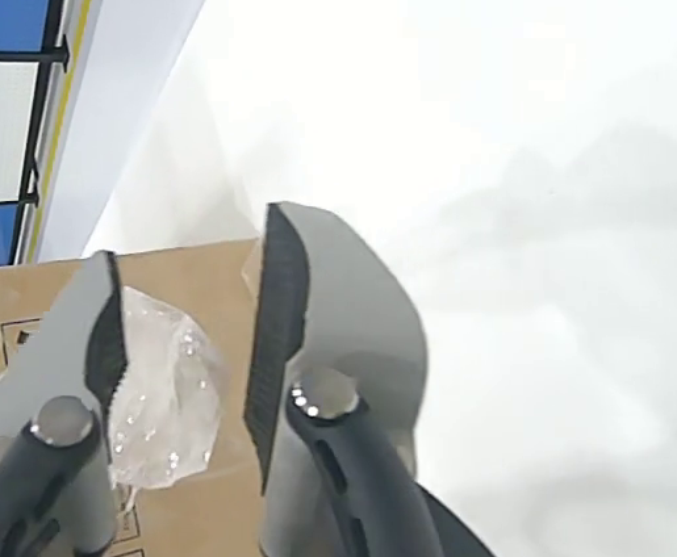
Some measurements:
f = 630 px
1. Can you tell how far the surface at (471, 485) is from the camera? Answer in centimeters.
Looks like 25.9 cm.
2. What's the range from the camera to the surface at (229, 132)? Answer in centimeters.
Its depth is about 38.1 cm.
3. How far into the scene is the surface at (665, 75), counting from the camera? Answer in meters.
It's about 0.175 m away.
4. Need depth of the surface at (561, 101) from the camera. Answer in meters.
It's about 0.201 m away.
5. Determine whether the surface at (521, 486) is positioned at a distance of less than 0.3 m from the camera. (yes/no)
Yes
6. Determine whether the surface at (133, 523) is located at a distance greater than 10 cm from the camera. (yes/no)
Yes
